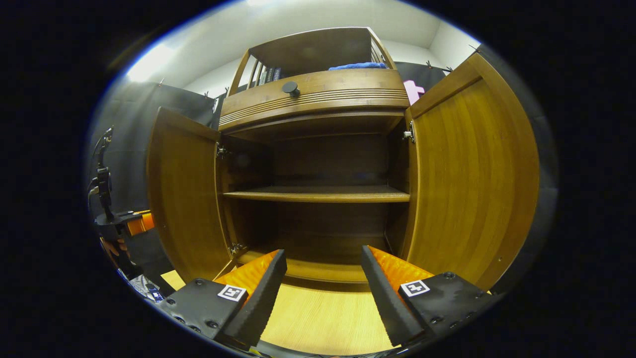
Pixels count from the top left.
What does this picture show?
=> A fisheye view of a wooden cabinet with both doors open, seen from between two gripper fingers.
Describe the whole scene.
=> A brown wooden cabinet stands with its two doors swung open, showing a shelf and empty compartments inside. Above them is a drawer with a dark knob, and something blue lies in the open top section. Two black and orange gripper fingers with white marker tags reach in from the bottom, over a pale wooden surface.
Estimate the real-world distance between the blue cloth at x=357, y=65 and the point at x=237, y=162.
=> Approx. 21.4 in
